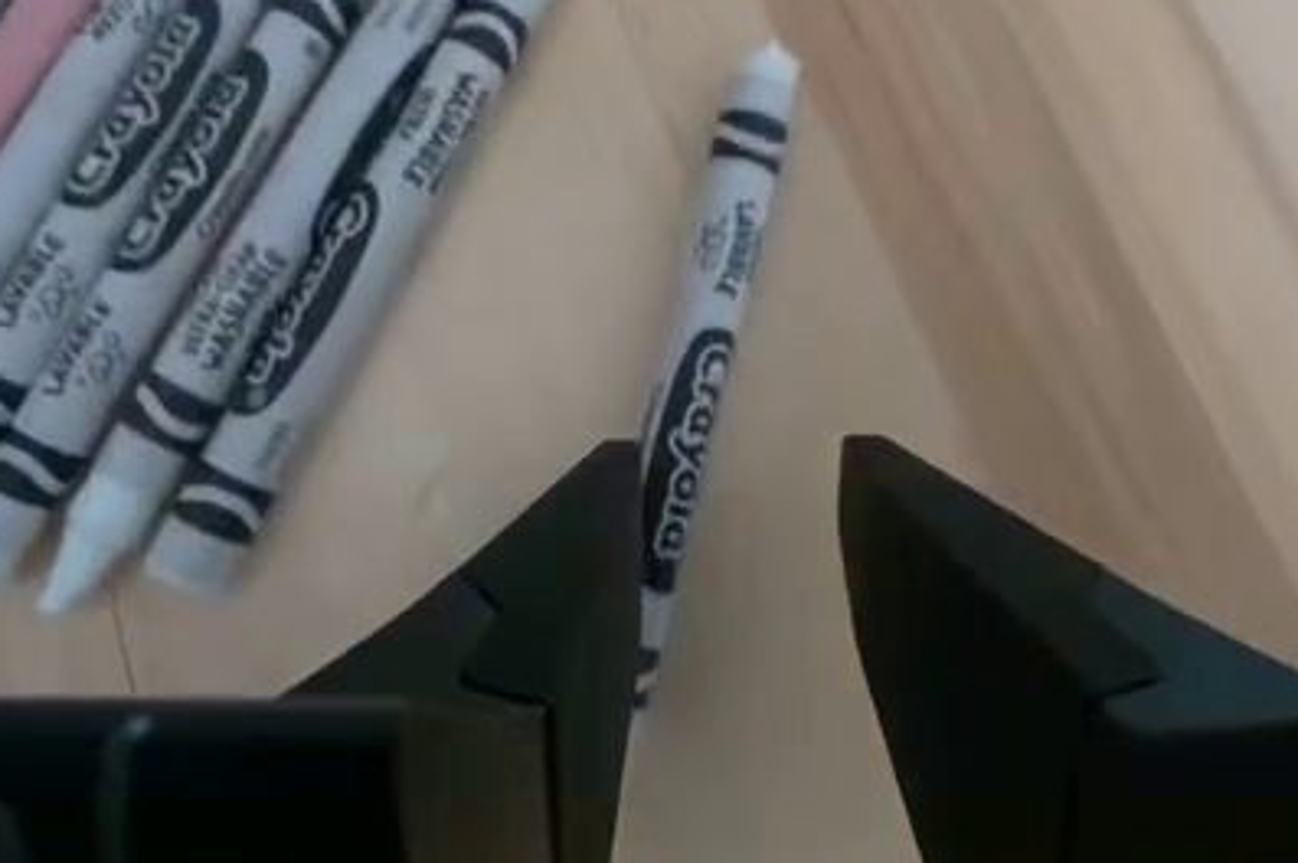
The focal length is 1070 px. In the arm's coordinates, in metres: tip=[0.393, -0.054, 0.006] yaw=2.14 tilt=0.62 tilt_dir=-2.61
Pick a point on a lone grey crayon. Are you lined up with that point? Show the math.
Lone grey crayon: at (711, 354)
Spot straight below the gripper: (743, 483)
Gap right in the picture: about -0.004 m
Gap up in the picture: about 0.014 m
Picture right, in the arm's axes = (cos(yaw), sin(yaw)) = (cos(2.14), sin(2.14)) = (-0.539, 0.842)
Picture up, in the arm's axes = (-sin(yaw), cos(yaw)) = (-0.842, -0.539)
Move = gap right * picture right + gap up * picture up = -0.004 * (-0.539, 0.842) + 0.014 * (-0.842, -0.539) = (-0.010, -0.011) m
Goal = tip + move = (0.393, -0.054) + (-0.010, -0.011) = (0.383, -0.065) m
Length of the move = sqrt((-0.010)^2 + (-0.011)^2) = 0.015 m
Lined up (within 0.02 m)? 0.015 < 0.02, so yes
